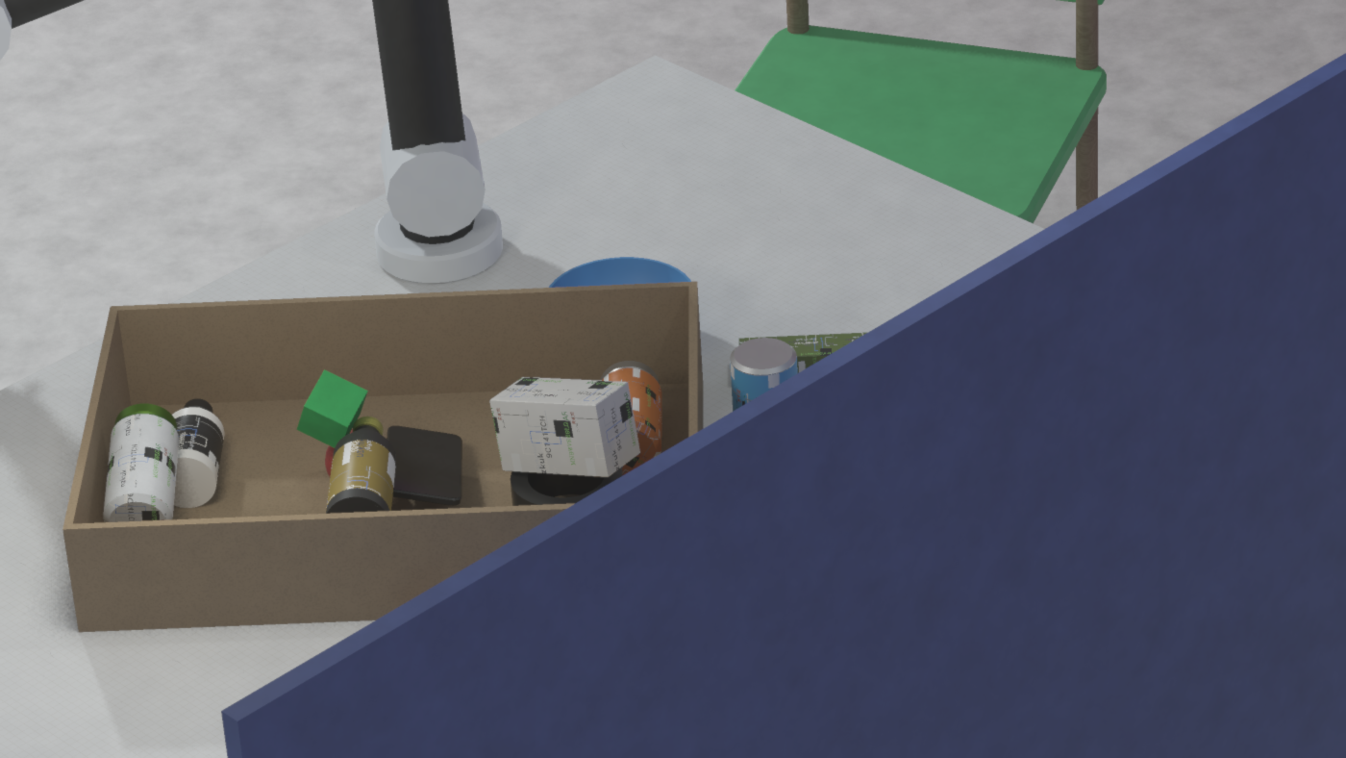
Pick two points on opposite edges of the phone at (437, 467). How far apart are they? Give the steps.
Actual size ≈ 6.6 cm
Edges: (396, 461), (462, 471)
Size in the image = √((462 - 396)² + (471 - 461)²) = 67 px
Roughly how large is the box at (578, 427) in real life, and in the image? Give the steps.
Actual size ≈ 13.9 cm
Edges: (494, 423), (635, 430)
Size in the image = √((635 - 494)² + (430 - 423)²) = 141 px
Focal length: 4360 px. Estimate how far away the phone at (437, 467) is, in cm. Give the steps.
Distance = focal length · actual size / size in the image = 4360 · 6.6 / 67 = 429.5 cm
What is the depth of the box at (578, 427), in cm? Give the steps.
Distance = focal length · actual size / size in the image = 4360 · 13.9 / 141 = 429.8 cm
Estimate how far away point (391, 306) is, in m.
4.44
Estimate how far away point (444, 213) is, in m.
4.65
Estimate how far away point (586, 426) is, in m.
4.20
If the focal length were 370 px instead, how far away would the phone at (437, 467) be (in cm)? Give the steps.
Distance = focal length · actual size / size in the image = 370 · 6.6 / 67 = 36.4 cm
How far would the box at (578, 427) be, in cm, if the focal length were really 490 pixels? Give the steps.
Distance = focal length · actual size / size in the image = 490 · 13.9 / 141 = 48.3 cm
